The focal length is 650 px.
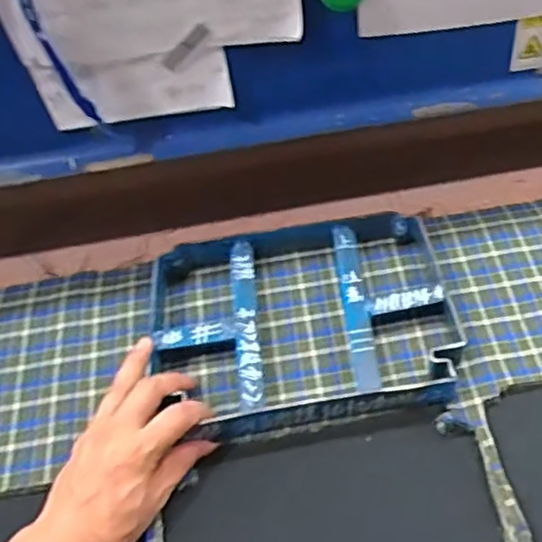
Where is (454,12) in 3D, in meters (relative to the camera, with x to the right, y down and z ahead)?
(0.165, -0.230, 0.580)

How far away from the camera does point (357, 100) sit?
634mm

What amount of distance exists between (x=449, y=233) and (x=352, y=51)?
19.6 centimetres

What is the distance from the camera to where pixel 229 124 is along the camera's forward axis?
0.64 metres

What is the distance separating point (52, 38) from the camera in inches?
21.69

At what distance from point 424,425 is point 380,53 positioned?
33.9 cm

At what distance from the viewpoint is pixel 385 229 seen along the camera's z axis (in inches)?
25.01

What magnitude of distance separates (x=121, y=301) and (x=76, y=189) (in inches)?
7.25

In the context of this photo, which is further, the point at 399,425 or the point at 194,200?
the point at 194,200

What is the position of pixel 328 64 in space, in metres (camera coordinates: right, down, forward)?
(0.055, -0.183, 0.598)

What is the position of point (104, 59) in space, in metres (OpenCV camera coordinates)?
(-0.131, -0.171, 0.580)

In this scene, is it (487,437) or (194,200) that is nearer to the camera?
(487,437)

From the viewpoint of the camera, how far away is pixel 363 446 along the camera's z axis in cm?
51.2

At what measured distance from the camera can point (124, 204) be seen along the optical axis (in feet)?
2.77

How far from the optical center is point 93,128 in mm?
619

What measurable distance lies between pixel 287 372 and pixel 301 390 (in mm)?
24

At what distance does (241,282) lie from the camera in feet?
2.03

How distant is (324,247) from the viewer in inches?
25.68

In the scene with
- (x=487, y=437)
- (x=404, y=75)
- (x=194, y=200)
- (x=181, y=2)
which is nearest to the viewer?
(x=487, y=437)

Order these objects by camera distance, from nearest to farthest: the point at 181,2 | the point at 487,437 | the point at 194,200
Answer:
the point at 487,437 < the point at 181,2 < the point at 194,200

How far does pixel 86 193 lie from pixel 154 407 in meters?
0.35

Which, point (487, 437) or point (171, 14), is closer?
point (487, 437)

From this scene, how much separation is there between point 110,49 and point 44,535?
0.38 metres
